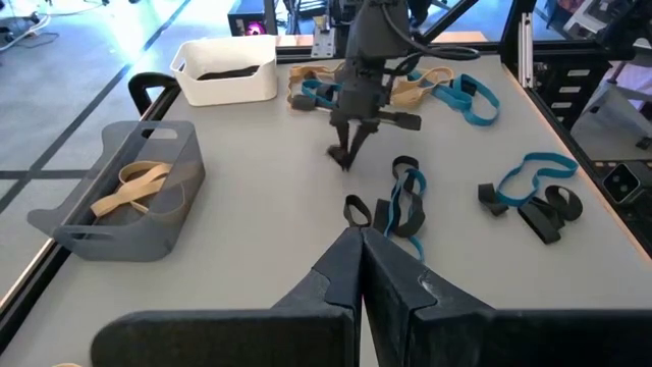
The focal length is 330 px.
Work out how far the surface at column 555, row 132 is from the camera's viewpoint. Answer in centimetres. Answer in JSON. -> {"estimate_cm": 54.8}
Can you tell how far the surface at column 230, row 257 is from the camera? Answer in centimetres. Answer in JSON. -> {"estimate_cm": 40.5}
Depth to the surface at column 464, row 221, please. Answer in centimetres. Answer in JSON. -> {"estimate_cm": 42.8}
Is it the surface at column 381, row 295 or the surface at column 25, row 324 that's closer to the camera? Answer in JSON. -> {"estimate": "surface at column 381, row 295"}
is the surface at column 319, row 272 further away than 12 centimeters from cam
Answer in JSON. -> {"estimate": false}
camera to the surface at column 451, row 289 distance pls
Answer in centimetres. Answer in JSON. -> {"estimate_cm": 6.6}
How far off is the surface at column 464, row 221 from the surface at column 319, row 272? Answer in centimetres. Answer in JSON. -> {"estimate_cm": 39.7}
